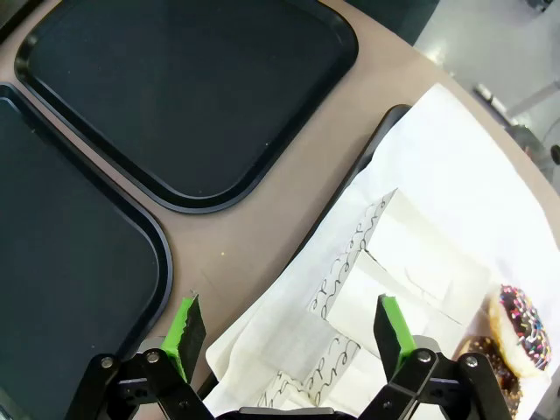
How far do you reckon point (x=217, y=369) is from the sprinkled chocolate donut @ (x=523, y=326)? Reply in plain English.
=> They're about 242 millimetres apart.
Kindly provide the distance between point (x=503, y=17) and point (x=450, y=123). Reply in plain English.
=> I'd say 2350 millimetres.
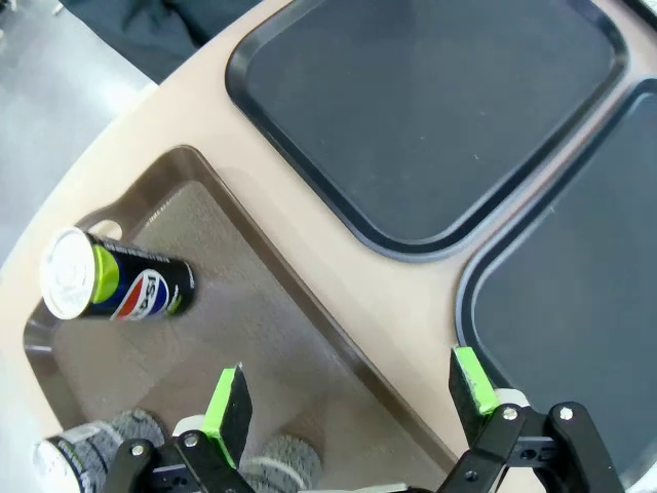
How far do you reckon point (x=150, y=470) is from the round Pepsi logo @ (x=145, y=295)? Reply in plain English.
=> They're about 155 millimetres apart.
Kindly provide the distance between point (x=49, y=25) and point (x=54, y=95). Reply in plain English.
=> I'd say 621 millimetres.
